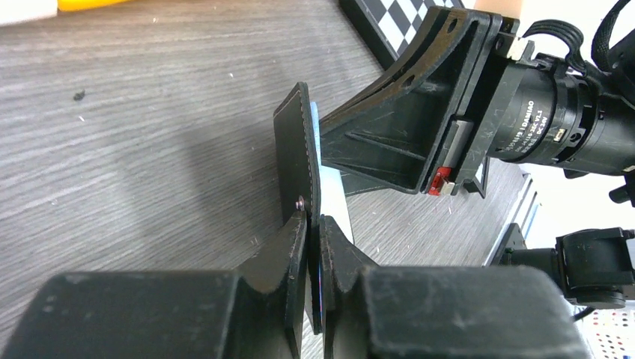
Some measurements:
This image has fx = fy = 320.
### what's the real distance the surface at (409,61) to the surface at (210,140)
Approx. 13.0 cm.

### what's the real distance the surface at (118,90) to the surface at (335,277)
Approx. 16.4 cm.

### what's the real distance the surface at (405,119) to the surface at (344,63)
Approx. 15.8 cm.

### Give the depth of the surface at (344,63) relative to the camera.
Approx. 31.6 cm.

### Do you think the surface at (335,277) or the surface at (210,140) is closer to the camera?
The surface at (335,277).

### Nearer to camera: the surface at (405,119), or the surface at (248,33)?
The surface at (405,119).

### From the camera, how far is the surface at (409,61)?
Approx. 19.2 cm.

